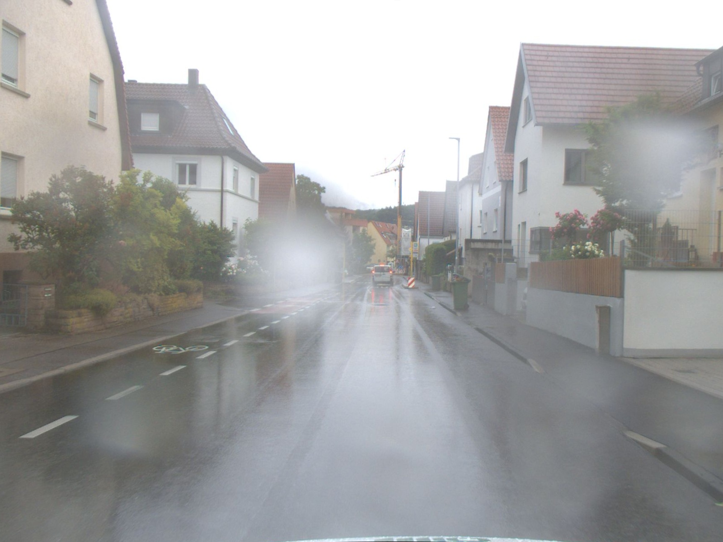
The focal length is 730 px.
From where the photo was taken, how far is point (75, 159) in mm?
20549

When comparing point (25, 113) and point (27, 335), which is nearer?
point (27, 335)

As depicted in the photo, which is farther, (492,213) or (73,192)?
(492,213)

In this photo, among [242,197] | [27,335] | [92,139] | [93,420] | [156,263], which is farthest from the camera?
[242,197]

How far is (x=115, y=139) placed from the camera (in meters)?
23.4

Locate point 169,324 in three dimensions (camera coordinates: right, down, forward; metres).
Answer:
(-4.90, 1.31, 18.90)

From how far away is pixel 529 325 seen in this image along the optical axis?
1896cm

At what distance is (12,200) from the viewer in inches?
692

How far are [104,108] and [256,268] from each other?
15720 mm

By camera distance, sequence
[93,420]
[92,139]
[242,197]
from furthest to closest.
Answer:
[242,197] → [92,139] → [93,420]

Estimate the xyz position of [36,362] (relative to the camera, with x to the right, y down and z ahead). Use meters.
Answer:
(-5.03, 1.35, 11.57)

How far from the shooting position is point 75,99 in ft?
67.1

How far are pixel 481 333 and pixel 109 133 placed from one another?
1312 cm

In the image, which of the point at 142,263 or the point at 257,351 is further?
the point at 257,351

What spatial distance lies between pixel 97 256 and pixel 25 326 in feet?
7.93

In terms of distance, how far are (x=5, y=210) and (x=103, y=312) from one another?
138 inches

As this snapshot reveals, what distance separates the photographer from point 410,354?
188 ft

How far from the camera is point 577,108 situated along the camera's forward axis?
92.2ft

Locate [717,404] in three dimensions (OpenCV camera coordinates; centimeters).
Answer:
(392, 140, 788)

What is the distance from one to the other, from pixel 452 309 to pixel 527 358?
1496cm

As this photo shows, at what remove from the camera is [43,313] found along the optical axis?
589 inches

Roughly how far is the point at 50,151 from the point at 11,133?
2.01 m

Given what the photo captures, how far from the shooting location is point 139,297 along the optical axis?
19714mm
